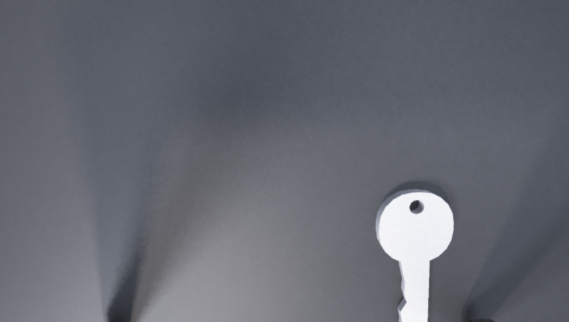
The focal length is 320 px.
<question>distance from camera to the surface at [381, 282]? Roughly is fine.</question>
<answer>I'd say 9 cm.</answer>
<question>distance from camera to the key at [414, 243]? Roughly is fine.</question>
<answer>I'd say 9 cm.</answer>
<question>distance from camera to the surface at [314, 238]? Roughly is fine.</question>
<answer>I'd say 9 cm.</answer>
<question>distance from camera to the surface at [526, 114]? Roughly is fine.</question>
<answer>I'd say 9 cm.</answer>
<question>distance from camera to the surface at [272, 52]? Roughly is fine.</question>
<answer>I'd say 8 cm.</answer>
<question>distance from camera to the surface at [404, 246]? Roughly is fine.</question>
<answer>I'd say 9 cm.</answer>
